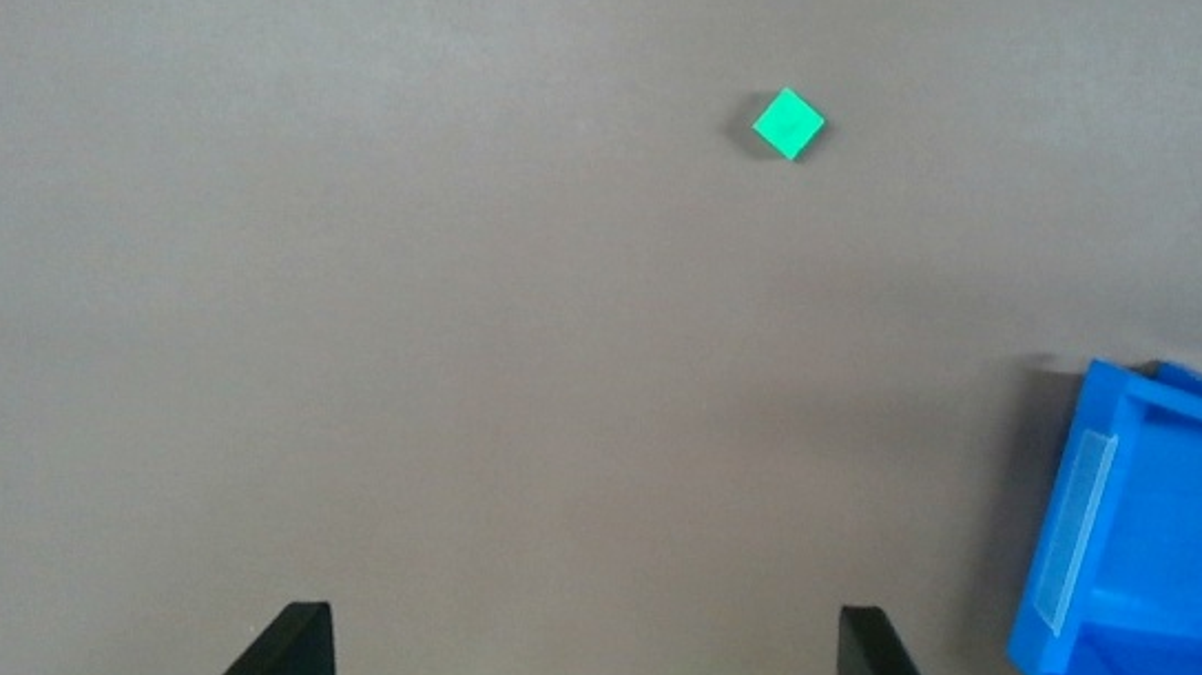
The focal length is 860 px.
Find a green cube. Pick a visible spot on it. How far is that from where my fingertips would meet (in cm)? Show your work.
Where the fingertips would meet: pixel (588, 661), depth ≈ 16.4 cm
Green cube: pixel (791, 122), depth ≈ 60.4 cm
Forward = object depth - fingertip depth = 60.4 - 16.4 = 44.0 cm
Right of the fingertips ≈ 11.6 cm
Down from the fingertips ≈ -21.3 cm
Total distance = √(forward² + right² + down²) = √(44.0² + 11.6² + (-21.3)²) = 50.2 cm
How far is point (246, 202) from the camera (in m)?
0.66
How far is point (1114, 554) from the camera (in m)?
0.68
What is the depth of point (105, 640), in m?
0.75
